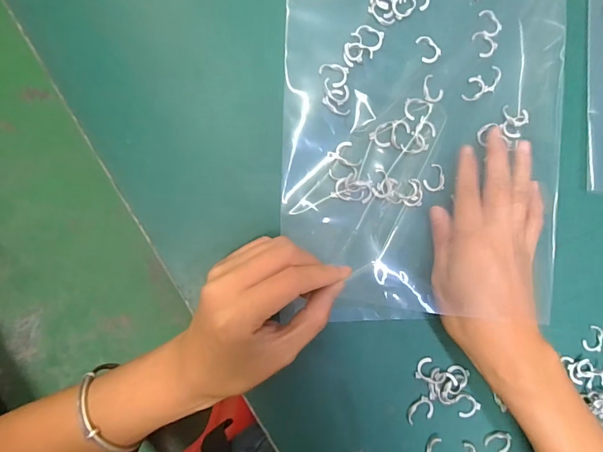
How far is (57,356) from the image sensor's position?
0.984 meters

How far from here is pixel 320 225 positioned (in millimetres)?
294

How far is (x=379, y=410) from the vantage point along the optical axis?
0.969 feet

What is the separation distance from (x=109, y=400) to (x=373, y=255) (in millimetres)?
200

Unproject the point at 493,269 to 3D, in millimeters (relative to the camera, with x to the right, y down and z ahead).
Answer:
(125, 28, 246)

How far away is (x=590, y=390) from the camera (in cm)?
30.1

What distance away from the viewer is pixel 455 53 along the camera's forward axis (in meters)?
0.301

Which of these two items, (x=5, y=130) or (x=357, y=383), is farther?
(x=5, y=130)

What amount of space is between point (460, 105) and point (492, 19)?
0.077m

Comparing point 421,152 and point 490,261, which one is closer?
point 490,261

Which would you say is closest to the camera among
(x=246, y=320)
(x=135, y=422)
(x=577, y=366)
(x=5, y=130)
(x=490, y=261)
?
(x=246, y=320)

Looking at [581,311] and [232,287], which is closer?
[232,287]

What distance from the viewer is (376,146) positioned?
295 mm

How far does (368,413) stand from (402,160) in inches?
7.51

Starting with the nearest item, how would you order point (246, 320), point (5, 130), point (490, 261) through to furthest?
1. point (246, 320)
2. point (490, 261)
3. point (5, 130)

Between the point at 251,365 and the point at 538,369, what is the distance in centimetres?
17.4

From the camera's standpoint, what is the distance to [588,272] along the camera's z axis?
0.309 meters

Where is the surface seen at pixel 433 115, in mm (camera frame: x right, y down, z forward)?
(104, -87, 299)

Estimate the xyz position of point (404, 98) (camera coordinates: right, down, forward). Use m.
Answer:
(0.081, -0.098, 0.297)

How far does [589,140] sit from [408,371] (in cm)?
23.9

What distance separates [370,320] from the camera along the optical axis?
297 millimetres

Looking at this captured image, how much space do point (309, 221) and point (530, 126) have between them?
0.188 metres

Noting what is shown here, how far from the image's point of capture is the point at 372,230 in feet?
0.973
